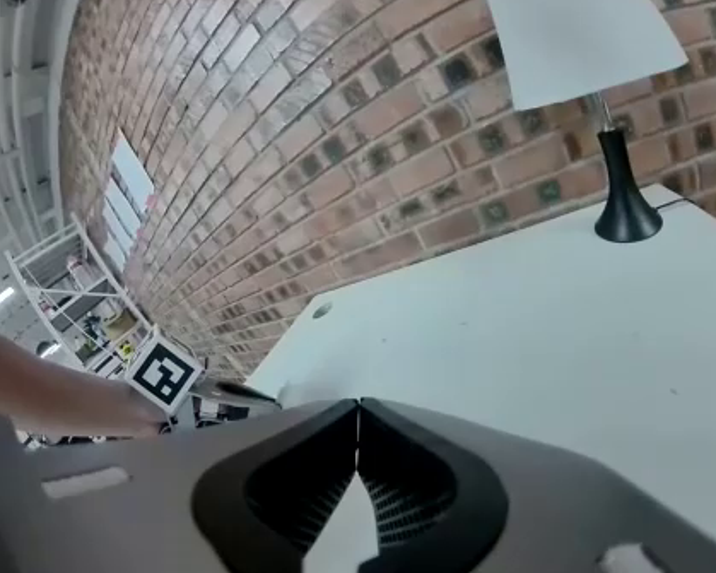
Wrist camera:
Prompt: Guess how far the surface at (513, 177) is from the lens.
a. 37.4 centimetres
b. 10.3 centimetres
c. 19.7 centimetres
Response: a. 37.4 centimetres

Prompt: The surface at (190, 207) or the surface at (199, 124): which one is farther away from the camera?
a. the surface at (199, 124)
b. the surface at (190, 207)
Response: b. the surface at (190, 207)

Prompt: At what distance from the camera does the surface at (474, 382) appear?
a. 11.3 centimetres
b. 23.9 centimetres
Response: b. 23.9 centimetres

Prompt: Check whether the surface at (446, 325) lies at a greater depth than the surface at (412, 211).
a. No
b. Yes
Response: a. No

Prompt: camera to the surface at (576, 230) distance pls
a. 8.8 centimetres
b. 31.8 centimetres
c. 16.8 centimetres
d. 4.7 centimetres
Response: b. 31.8 centimetres

